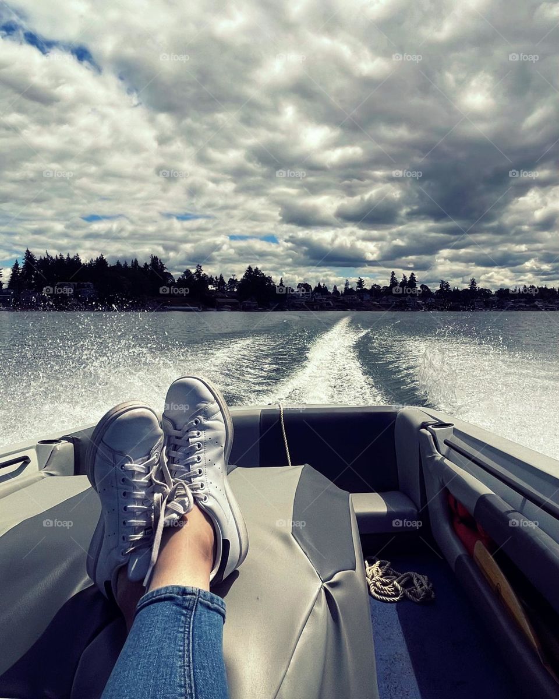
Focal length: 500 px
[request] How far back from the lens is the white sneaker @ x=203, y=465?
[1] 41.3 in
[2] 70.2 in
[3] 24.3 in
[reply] [3] 24.3 in
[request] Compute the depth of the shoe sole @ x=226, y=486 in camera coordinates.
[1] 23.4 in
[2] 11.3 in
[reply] [1] 23.4 in
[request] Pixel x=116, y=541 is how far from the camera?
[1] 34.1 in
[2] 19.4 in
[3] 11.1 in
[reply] [2] 19.4 in
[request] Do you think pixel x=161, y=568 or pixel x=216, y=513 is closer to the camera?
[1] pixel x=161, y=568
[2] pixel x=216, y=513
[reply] [1] pixel x=161, y=568
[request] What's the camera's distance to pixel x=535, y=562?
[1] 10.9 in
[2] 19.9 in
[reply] [2] 19.9 in
